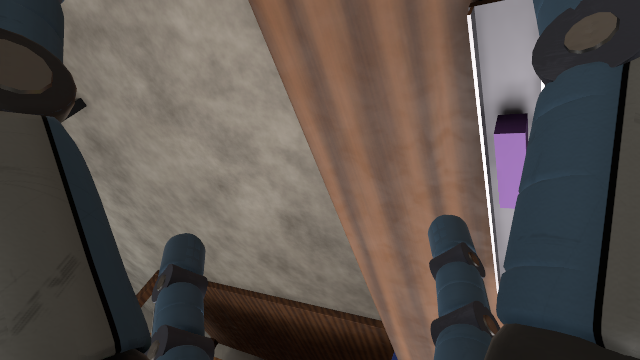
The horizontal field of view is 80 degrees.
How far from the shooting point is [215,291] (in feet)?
9.355

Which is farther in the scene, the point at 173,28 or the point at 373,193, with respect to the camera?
the point at 173,28

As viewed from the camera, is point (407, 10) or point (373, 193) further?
point (373, 193)

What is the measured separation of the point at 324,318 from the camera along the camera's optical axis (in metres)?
2.359

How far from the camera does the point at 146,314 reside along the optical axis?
4277mm

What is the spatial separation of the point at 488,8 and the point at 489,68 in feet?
0.149

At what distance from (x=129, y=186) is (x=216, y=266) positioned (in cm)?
77.8

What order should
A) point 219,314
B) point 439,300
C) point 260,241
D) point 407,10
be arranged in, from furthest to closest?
point 219,314
point 260,241
point 407,10
point 439,300

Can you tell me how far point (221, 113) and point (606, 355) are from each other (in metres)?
1.635

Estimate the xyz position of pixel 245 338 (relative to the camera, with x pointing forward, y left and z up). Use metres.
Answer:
(3.298, 0.640, -1.362)

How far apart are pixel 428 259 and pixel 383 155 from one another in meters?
0.170

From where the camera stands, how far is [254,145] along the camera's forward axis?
1634mm

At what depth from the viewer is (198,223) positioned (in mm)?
2344

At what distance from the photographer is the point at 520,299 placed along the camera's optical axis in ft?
0.156

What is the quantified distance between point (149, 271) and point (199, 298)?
3603 mm

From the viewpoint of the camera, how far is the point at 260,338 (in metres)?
3.128

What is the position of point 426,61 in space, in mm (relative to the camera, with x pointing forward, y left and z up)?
(326, -90, 101)

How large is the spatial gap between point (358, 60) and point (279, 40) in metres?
0.082

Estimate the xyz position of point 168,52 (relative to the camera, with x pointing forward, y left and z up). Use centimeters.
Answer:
(148.5, 58.6, 49.3)

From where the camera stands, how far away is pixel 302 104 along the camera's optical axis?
1.360 feet

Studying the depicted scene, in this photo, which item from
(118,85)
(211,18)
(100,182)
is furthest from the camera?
(100,182)

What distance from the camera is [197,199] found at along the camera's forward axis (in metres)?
2.152

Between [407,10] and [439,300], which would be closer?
[439,300]
